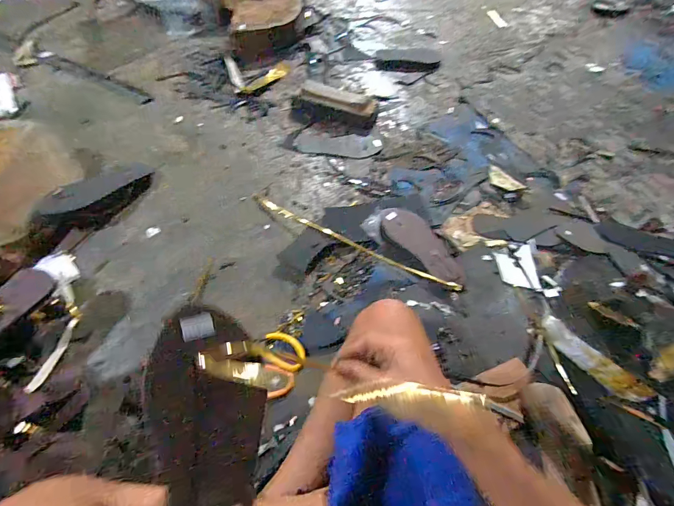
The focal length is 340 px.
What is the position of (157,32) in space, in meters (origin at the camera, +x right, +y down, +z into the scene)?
(-0.605, -0.745, 1.162)

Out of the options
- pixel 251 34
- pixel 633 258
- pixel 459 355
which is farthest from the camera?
pixel 251 34

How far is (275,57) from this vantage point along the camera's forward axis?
112.1 cm

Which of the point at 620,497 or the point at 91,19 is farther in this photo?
the point at 91,19

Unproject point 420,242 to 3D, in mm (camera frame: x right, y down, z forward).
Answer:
(189, -23, 778)

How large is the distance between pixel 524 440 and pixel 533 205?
591mm

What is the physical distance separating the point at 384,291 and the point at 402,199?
236mm

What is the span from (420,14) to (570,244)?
3.445 ft

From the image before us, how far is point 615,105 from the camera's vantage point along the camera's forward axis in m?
1.071

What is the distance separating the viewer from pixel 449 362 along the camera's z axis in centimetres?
63.2

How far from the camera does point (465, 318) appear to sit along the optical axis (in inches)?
26.64

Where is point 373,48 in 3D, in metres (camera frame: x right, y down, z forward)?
(0.124, -0.698, 1.176)

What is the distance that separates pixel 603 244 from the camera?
81.3 cm

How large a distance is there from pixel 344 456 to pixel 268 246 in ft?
1.535

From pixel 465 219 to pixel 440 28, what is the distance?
33.75 inches

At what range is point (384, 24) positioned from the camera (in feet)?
4.202

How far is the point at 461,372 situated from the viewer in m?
0.620

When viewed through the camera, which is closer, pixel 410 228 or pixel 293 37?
pixel 410 228

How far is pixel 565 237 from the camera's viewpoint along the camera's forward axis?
33.95 inches

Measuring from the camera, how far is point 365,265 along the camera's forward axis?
0.747 meters

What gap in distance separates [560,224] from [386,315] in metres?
0.610

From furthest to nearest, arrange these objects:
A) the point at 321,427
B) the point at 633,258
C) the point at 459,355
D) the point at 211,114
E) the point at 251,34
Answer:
the point at 251,34 > the point at 211,114 > the point at 633,258 > the point at 459,355 > the point at 321,427

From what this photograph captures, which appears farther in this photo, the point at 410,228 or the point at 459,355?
the point at 410,228
